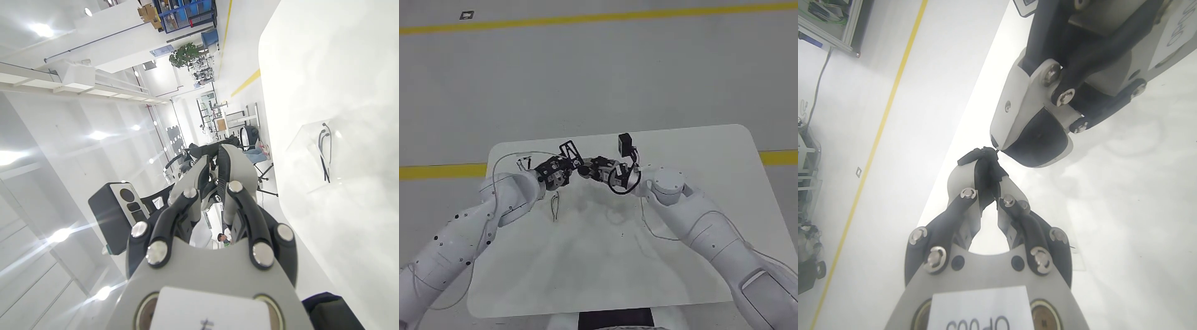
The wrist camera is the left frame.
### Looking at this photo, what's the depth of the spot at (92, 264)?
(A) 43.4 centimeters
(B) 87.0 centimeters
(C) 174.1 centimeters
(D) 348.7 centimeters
(D)

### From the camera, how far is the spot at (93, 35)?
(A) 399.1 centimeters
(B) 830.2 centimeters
(A)

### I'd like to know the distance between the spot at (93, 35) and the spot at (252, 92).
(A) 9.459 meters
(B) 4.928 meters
(B)

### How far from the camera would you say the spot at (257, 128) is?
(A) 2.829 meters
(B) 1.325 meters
(A)

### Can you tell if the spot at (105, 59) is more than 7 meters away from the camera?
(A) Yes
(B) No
(B)

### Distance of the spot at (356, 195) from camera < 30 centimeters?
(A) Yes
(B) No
(A)

